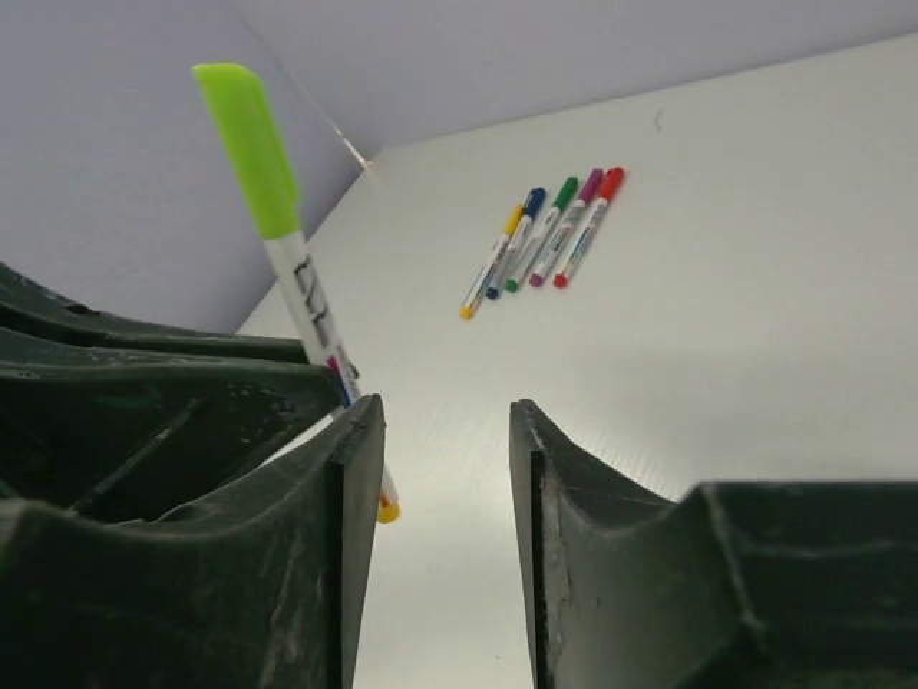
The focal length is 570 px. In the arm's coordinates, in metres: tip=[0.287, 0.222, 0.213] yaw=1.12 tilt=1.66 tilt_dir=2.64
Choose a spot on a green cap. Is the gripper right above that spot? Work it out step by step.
Green cap: pixel (231, 86)
Spot straight below the gripper: (679, 632)
Offset right in the image ≈ -0.010 m
Offset up in the image ≈ 0.039 m
Image right, in the arm's axes = (cos(yaw), sin(yaw)) = (cos(1.12), sin(1.12)) = (0.436, 0.900)
Image up, in the arm's axes = (-sin(yaw), cos(yaw)) = (-0.900, 0.436)
Move = offset right · image right + offset up · image up = -0.010 · (0.436, 0.900) + 0.039 · (-0.900, 0.436) = (-0.039, 0.008) m
New position = tip + move = (0.287, 0.222) + (-0.039, 0.008) = (0.248, 0.230) m
Distance to move = √((-0.039)² + 0.008²) = 0.040 m
Lined up (within 0.02 m)? 0.040 ≥ 0.02, so no
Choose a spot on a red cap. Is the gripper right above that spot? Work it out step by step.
Red cap: pixel (613, 178)
Spot straight below the gripper: (679, 632)
Offset right in the image ≈ 0.043 m (measured in the arm's xy plane; from this camera angle, the point appears left of the landing spot)
Offset up in the image ≈ 0.379 m
Image right, in the arm's axes = (cos(yaw), sin(yaw)) = (cos(1.12), sin(1.12)) = (0.436, 0.900)
Image up, in the arm's axes = (-sin(yaw), cos(yaw)) = (-0.900, 0.436)
Move = offset right · image right + offset up · image up = 0.043 · (0.436, 0.900) + 0.379 · (-0.900, 0.436) = (-0.322, 0.204) m
New position = tip + move = (0.287, 0.222) + (-0.322, 0.204) = (-0.035, 0.426) m
Distance to move = √((-0.322)² + 0.204²) = 0.381 m
Lined up (within 0.02 m)? 0.381 ≥ 0.02, so no
